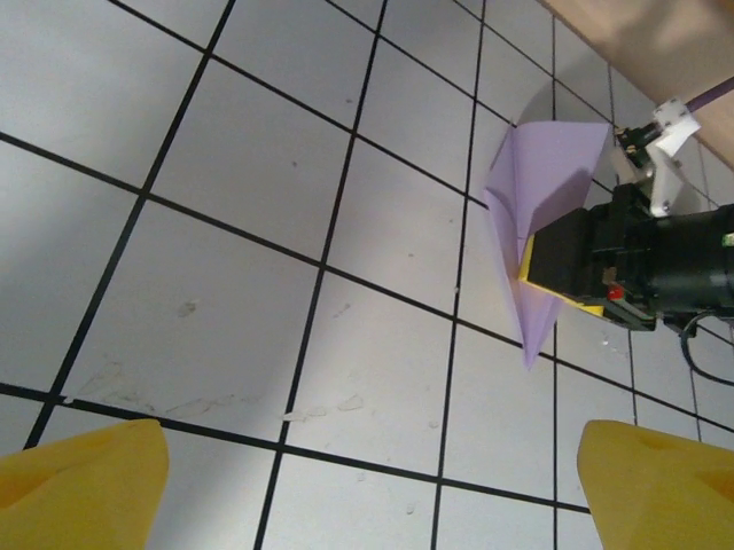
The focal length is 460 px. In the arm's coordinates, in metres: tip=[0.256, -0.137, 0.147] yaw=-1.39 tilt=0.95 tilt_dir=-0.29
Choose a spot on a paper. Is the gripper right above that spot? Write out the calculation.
Paper: at (546, 160)
Going straight down, the gripper lands at: (204, 443)
Error right in the image: about 0.251 m
Error up in the image: about 0.228 m
Image right, in the arm's axes = (cos(yaw), sin(yaw)) = (cos(-1.39), sin(-1.39)) = (0.180, -0.984)
Image up, in the arm's axes = (-sin(yaw), cos(yaw)) = (0.984, 0.180)
Move = error right * image right + error up * image up = 0.251 * (0.180, -0.984) + 0.228 * (0.984, 0.180) = (0.270, -0.206) m
Goal = tip + move = (0.256, -0.137) + (0.270, -0.206) = (0.526, -0.343) m
Distance to move = sqrt(0.270^2 + (-0.206)^2) = 0.340 m
Lined up (within 0.02 m)? 0.340 >= 0.02, so no
